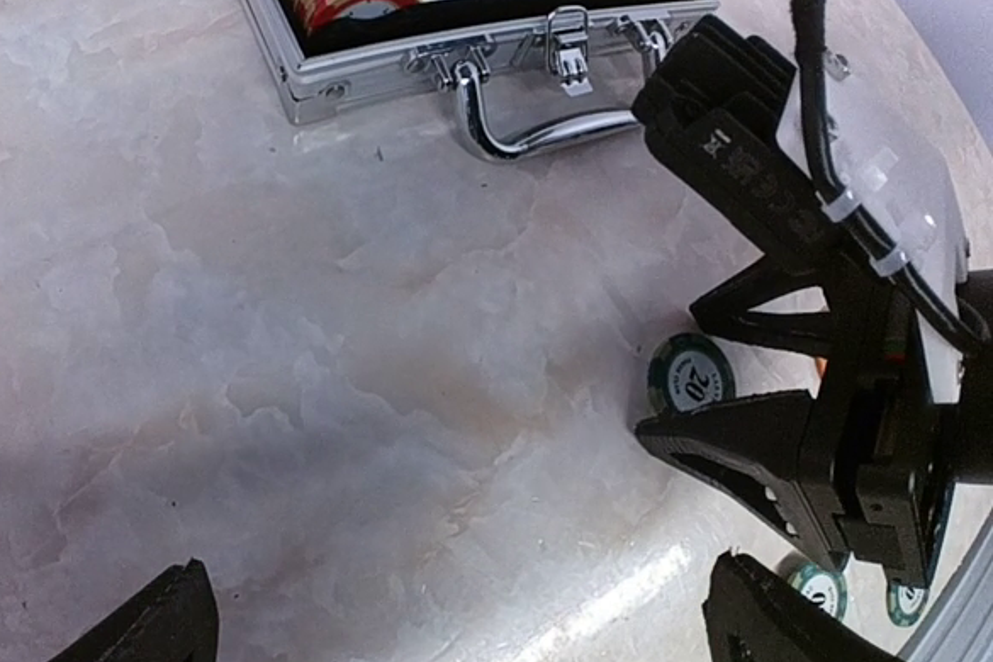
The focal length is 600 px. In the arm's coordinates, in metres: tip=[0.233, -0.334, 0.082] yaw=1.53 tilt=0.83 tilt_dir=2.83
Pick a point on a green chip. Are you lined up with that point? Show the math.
Green chip: pixel (690, 375)
Going straight down, the gripper lands at: (386, 564)
Gap right in the picture ≈ 0.110 m
Gap up in the picture ≈ 0.059 m
Picture right, in the arm's axes = (cos(yaw), sin(yaw)) = (cos(1.53), sin(1.53)) = (0.041, 0.999)
Picture up, in the arm's axes = (-sin(yaw), cos(yaw)) = (-0.999, 0.041)
Move = gap right × picture right + gap up × picture up = 0.110 × (0.041, 0.999) + 0.059 × (-0.999, 0.041) = (-0.054, 0.112) m
Target = tip + move = (0.233, -0.334) + (-0.054, 0.112) = (0.179, -0.222) m
Distance to move = √((-0.054)² + 0.112²) = 0.124 m
Lined up (within 0.02 m)? 0.124 ≥ 0.02, so no
